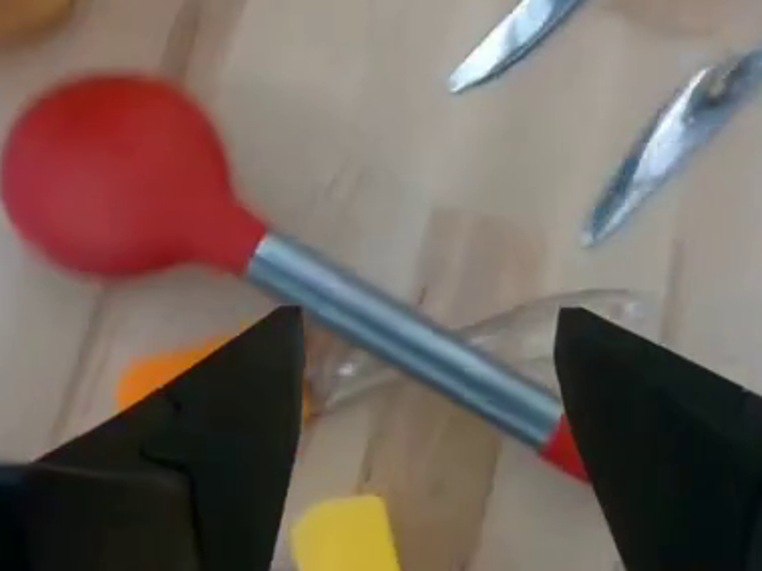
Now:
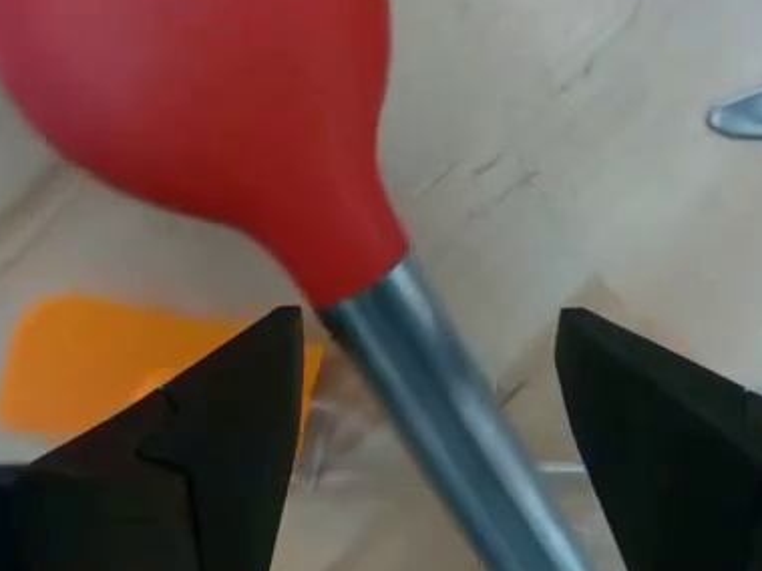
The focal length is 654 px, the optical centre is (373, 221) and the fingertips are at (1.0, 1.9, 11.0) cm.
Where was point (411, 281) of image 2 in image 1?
[290, 241]
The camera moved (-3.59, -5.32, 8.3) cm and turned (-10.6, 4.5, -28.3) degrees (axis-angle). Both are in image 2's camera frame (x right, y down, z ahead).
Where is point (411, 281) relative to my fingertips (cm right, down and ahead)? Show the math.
In image 1: (290, 241)
Lens distortion: small
With the camera's turn undone = (290, 241) rotated by (10.6, -4.5, 28.3) degrees = (268, 67)
Parallax in y = 67 − 281 = -214 px
Pixels from centre = 67 − 221 = -154 px
Depth = (focal length × move down − pixels from centre × move ahead) ÷ parallax = (654 × (-5.32) − (-154) × 8.3) ÷ (-214) = (-3479.28 − (-1278.2)) ÷ (-214) = -2201.08 ÷ (-214) = 10.3 cm
Right of the camera = (x − centre x) × depth ÷ focal length = (411 − 373) × 10.3 ÷ 654 = 0.6 cm
Down from the camera = (y − centre y) × depth ÷ focal length = (281 − 221) × 10.3 ÷ 654 = 0.9 cm
Offset = (right, down, depth) − fingertips = (0.6, 0.9, 10.3) − (1.0, 1.9, 11.0) = (-0.4, -1.0, -0.7) cm
Is that point where the fingertips would close? maybe
